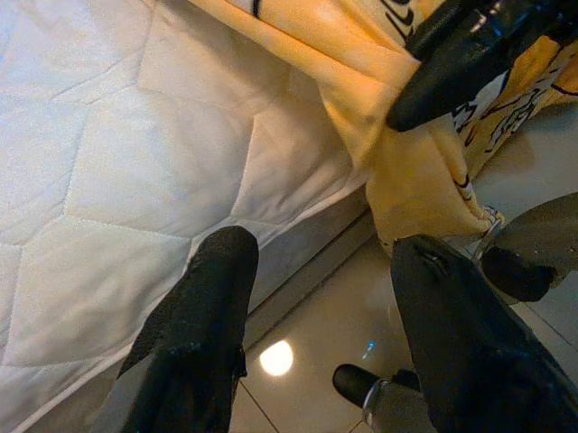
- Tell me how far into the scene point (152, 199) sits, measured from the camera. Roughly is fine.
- About 0.27 m.
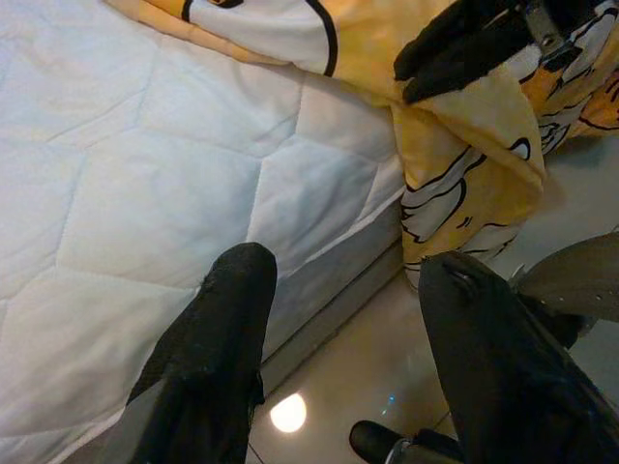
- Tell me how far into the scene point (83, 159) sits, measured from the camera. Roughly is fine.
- About 0.28 m.
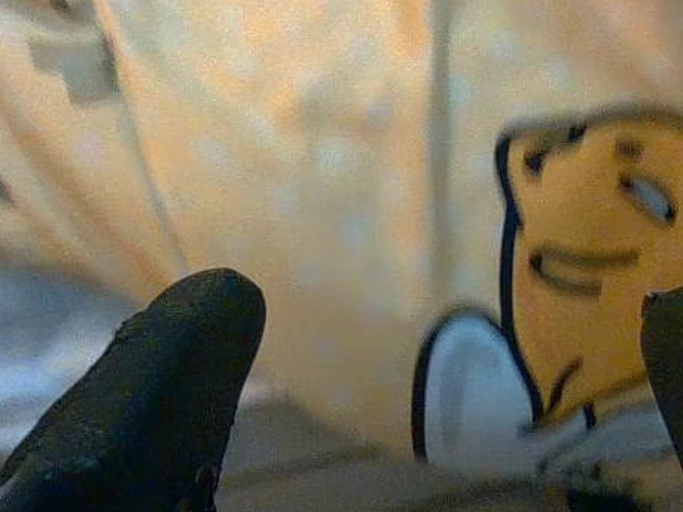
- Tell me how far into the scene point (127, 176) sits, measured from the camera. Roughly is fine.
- About 0.24 m.
